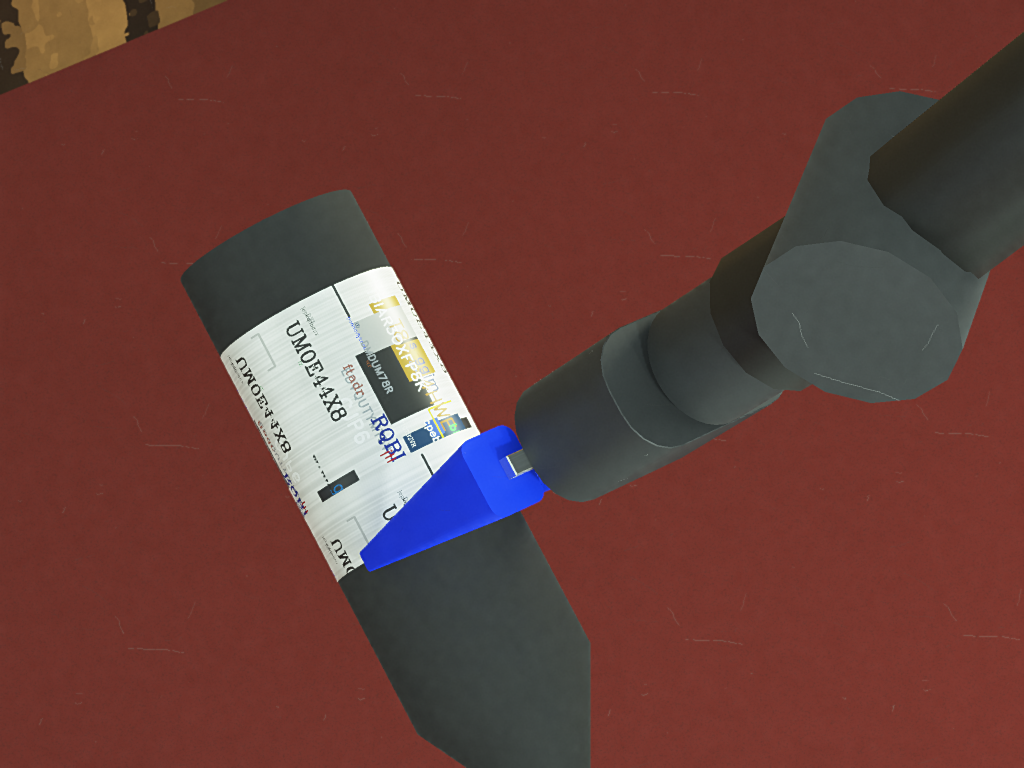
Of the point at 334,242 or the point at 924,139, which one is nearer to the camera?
the point at 924,139

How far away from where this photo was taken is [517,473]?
4.444 ft

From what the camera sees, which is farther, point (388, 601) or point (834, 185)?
point (388, 601)

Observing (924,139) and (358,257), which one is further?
(358,257)

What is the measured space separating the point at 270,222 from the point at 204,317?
5.8 cm

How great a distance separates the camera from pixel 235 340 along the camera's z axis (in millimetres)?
1480

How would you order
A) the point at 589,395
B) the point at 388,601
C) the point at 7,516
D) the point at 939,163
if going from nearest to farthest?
the point at 939,163
the point at 589,395
the point at 388,601
the point at 7,516

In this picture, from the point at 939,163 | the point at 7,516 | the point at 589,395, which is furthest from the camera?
the point at 7,516

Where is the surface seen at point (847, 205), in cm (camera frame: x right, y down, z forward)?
(12.4, -6.6, 122.1)

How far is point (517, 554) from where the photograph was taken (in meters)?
1.468

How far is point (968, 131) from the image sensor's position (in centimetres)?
118.8

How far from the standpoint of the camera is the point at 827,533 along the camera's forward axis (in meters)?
2.910

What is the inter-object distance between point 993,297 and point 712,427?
5.957 ft

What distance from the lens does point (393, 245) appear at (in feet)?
10.404

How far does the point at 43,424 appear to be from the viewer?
9.874 feet

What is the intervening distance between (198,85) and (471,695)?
1960mm

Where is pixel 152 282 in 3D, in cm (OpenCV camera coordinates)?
(-34.1, -9.6, 313.8)

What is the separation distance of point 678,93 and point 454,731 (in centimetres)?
192.4

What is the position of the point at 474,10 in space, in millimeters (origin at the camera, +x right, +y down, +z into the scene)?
(-39, -385, 3416)

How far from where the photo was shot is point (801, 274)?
4.016ft

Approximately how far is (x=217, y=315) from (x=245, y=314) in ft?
0.057

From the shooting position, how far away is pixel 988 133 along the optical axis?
46.49 inches

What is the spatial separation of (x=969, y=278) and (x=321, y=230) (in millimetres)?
358
